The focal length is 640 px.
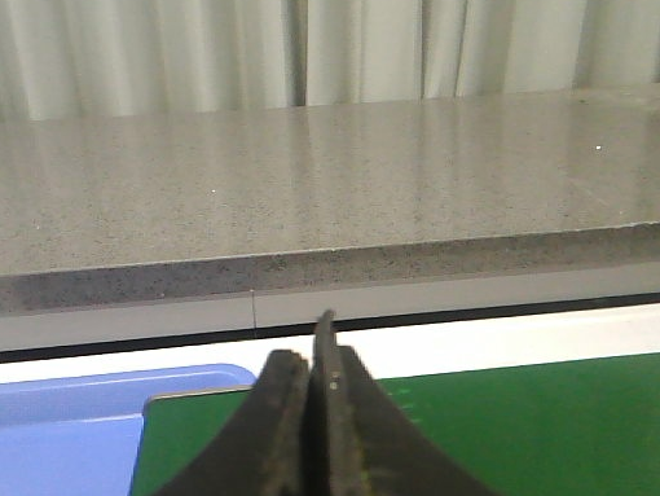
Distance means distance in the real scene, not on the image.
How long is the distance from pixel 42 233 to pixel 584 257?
0.535 metres

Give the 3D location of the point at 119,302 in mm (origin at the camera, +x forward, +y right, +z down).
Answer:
(586, -194, 50)

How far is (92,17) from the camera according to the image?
971 millimetres

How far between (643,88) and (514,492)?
0.966 meters

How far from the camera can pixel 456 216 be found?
0.655m

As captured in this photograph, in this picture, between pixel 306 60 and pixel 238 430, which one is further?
pixel 306 60

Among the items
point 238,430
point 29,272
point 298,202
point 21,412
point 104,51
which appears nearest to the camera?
point 238,430

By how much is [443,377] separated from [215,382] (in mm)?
188

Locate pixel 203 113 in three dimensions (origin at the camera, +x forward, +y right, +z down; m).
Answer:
(1.063, -0.212, -0.226)

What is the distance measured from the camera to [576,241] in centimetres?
61.8

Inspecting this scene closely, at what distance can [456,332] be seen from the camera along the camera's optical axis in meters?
0.632

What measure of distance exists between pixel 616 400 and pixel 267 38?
774 mm

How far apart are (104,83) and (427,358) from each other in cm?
72.0

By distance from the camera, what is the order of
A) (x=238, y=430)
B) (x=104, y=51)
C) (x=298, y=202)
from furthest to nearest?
(x=104, y=51) → (x=298, y=202) → (x=238, y=430)

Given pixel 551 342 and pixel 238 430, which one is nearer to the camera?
pixel 238 430

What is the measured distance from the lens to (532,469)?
1.245 ft

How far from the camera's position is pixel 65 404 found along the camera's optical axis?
0.514 m

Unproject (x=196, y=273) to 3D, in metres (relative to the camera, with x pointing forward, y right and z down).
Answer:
(0.583, -0.123, 0.024)

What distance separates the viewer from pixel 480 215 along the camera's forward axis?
2.153 ft

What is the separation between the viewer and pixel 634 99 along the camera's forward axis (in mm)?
1101

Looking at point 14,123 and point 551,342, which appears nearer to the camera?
point 551,342

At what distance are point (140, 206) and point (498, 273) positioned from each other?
388 millimetres

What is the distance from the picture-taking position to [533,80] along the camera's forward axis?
1.090 m
